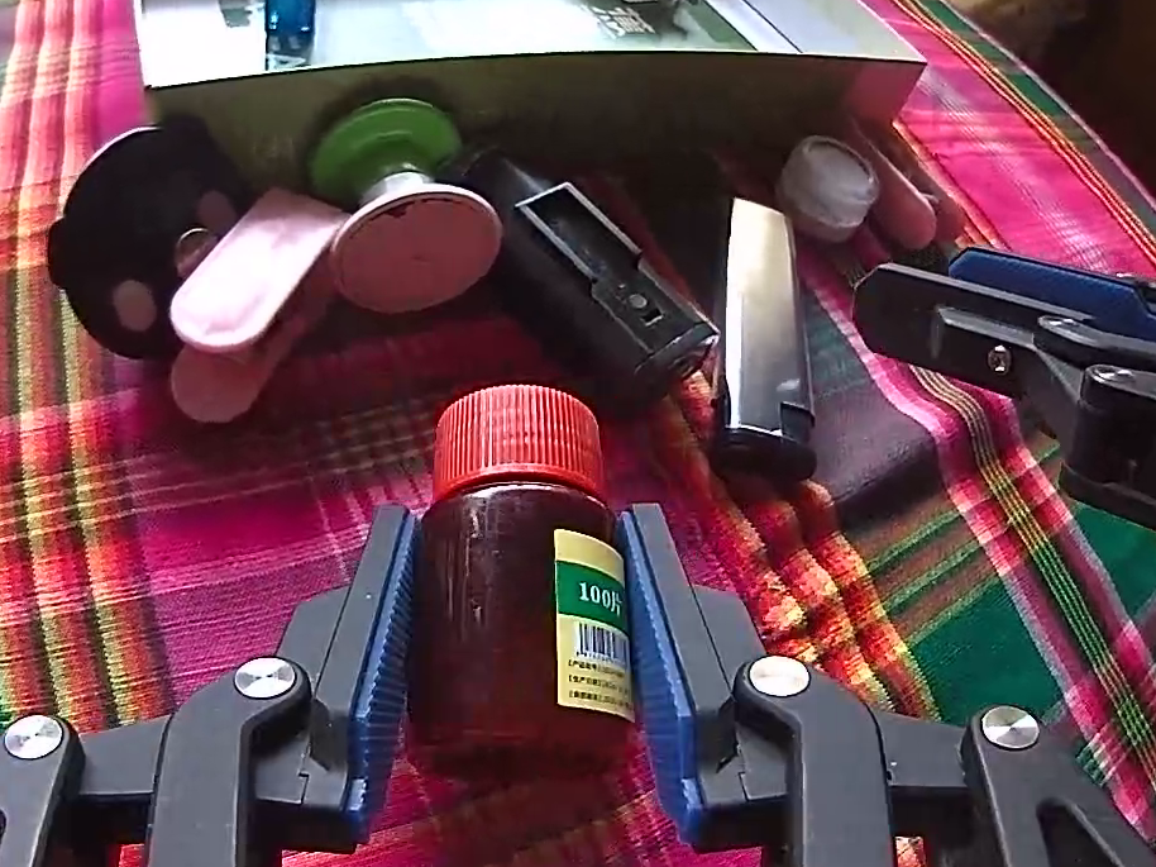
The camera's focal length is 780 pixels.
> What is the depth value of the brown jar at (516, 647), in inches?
3.6 inches
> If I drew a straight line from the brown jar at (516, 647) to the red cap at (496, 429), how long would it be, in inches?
1.4 inches
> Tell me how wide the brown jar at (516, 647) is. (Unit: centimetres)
2.9 centimetres
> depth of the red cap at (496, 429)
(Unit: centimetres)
11.7 centimetres
